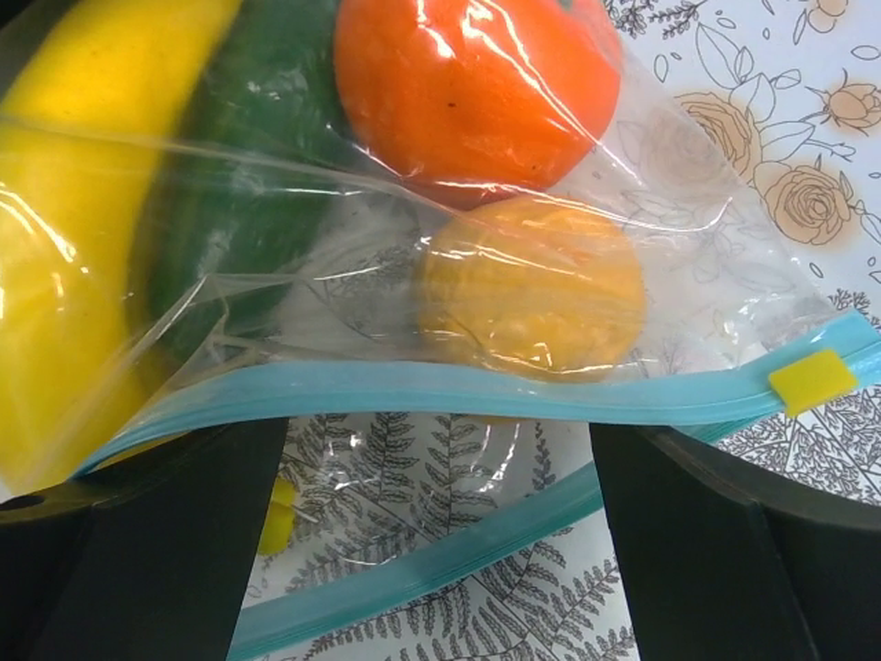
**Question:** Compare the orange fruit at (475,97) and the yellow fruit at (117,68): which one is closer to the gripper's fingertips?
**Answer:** the orange fruit

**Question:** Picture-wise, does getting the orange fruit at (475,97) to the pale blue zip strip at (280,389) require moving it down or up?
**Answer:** down

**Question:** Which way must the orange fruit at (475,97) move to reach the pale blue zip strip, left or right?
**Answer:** left

